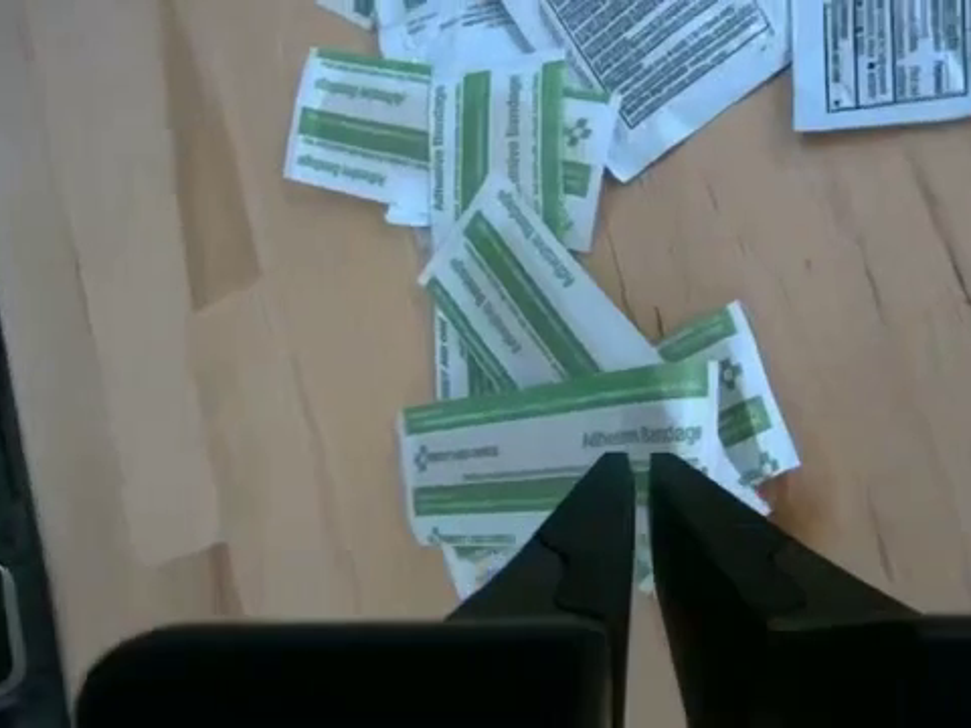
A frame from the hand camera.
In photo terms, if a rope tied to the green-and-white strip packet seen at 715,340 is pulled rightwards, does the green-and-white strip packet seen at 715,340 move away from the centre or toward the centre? away from the centre
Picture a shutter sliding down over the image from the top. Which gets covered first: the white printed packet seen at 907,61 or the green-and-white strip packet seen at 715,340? the white printed packet
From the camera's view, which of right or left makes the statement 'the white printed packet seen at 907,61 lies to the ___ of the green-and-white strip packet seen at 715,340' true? right
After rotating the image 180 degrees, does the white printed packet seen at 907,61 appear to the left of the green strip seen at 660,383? yes
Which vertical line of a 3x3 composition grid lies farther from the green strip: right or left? left
